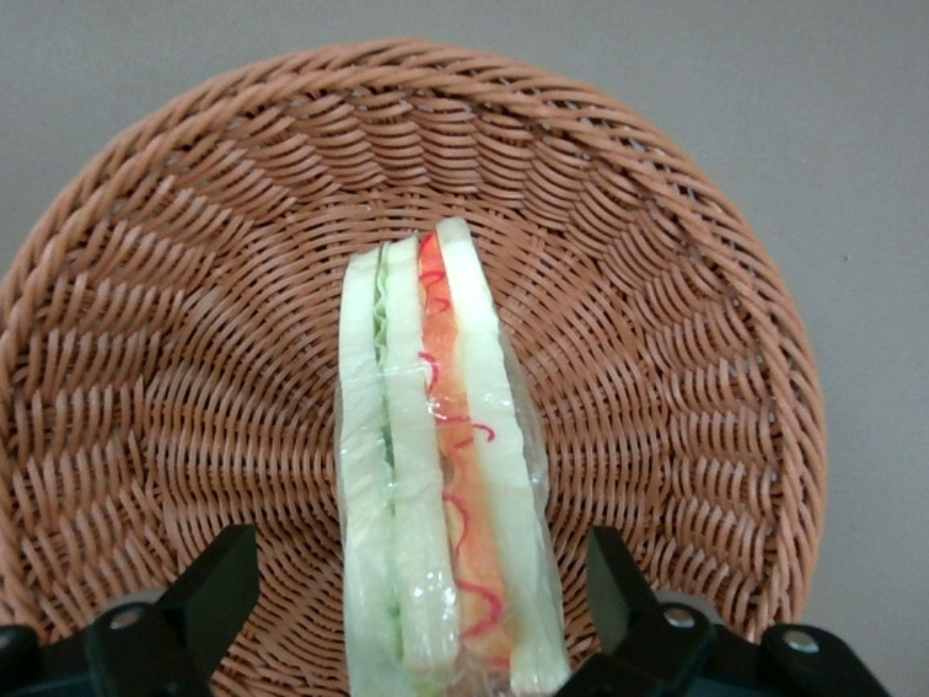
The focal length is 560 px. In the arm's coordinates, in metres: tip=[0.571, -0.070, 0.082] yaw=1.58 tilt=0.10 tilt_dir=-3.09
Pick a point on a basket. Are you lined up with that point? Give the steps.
Basket: pixel (169, 296)
Where the gripper would land: (426, 536)
Gap right in the picture ≈ -0.105 m
Gap up in the picture ≈ 0.072 m
Picture right, in the arm's axes = (cos(yaw), sin(yaw)) = (cos(1.58), sin(1.58)) = (-0.009, 1.000)
Picture up, in the arm's axes = (-sin(yaw), cos(yaw)) = (-1.000, -0.009)
Move = gap right * picture right + gap up * picture up = -0.105 * (-0.009, 1.000) + 0.072 * (-1.000, -0.009) = (-0.071, -0.106) m
Goal = tip + move = (0.571, -0.070) + (-0.071, -0.106) = (0.500, -0.176) m
Distance to move = sqrt((-0.071)^2 + (-0.106)^2) = 0.128 m
Lined up (within 0.02 m)? 0.128 >= 0.02, so no
